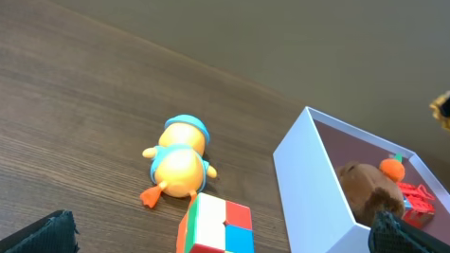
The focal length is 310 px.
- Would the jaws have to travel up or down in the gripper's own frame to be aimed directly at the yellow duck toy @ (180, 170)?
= down
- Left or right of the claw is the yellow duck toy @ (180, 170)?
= left
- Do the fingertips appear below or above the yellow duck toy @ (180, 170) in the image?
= below
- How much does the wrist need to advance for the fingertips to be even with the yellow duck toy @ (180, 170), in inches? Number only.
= 6.7
